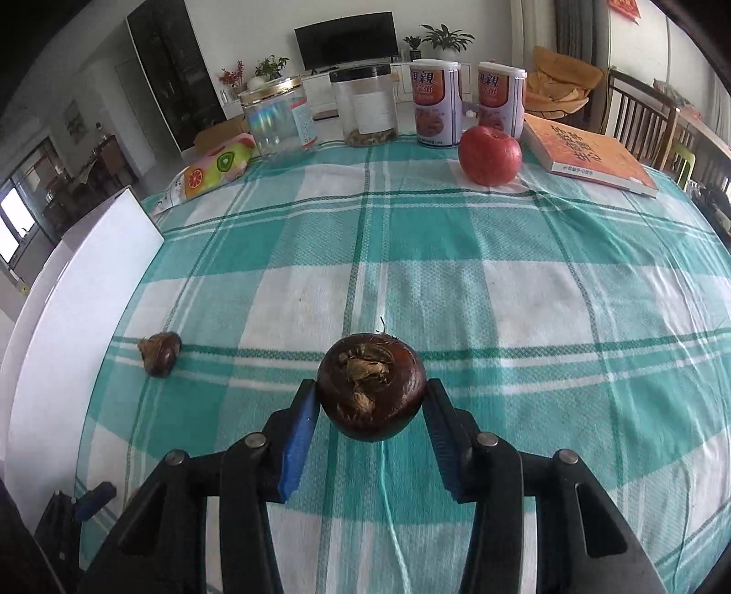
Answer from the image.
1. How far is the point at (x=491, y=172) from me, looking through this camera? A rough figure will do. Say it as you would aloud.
Two hundred thirty millimetres.
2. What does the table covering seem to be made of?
It seems to be made of woven fabric.
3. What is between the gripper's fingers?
A round, shiny dark brown item
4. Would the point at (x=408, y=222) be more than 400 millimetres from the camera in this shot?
No.
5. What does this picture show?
A black gripper reaches over a table with a checked cloth, with jars, cans, a book and fruit towards the back and a living area beyond.
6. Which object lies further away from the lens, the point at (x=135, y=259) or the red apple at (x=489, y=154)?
The point at (x=135, y=259).
